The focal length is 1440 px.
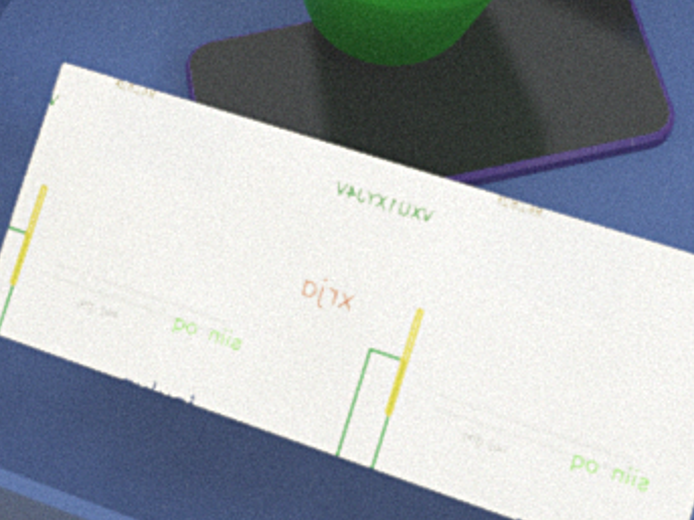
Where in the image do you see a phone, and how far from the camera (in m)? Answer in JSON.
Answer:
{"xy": [472, 98], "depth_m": 0.476}

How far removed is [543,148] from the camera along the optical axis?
18.29 inches

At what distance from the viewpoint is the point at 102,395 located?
0.45 meters

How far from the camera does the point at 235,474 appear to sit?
434mm

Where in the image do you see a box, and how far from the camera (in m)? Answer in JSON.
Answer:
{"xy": [375, 312], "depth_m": 0.362}

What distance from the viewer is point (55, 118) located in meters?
0.39
